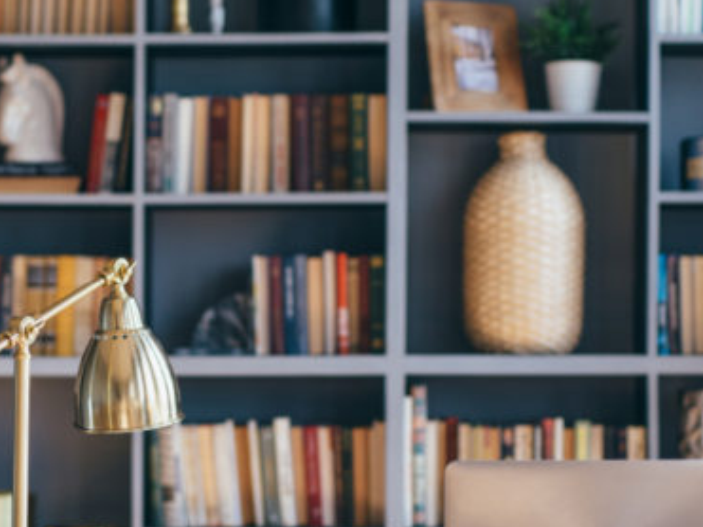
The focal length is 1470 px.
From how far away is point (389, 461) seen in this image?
3.42 m

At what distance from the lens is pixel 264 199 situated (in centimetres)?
347

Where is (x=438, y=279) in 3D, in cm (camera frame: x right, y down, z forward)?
(22, 4, 374)

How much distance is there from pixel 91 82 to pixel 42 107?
19 centimetres

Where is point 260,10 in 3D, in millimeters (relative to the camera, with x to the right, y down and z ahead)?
(-223, -620, 3616)

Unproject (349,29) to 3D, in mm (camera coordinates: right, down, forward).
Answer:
(-4, -571, 3593)

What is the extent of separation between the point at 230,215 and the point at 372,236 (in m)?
0.37

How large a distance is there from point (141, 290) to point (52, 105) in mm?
520

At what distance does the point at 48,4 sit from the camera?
3.62 m

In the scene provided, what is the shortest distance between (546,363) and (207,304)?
897 mm

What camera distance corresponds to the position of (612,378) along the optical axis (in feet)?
12.2

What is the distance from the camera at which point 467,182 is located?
375 centimetres

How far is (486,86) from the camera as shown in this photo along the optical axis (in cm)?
360

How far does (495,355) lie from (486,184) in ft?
1.35

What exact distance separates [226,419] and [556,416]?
84cm

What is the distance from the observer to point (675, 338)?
3.48 m

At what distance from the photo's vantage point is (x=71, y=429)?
3.76 meters

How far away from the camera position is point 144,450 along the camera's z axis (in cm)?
351
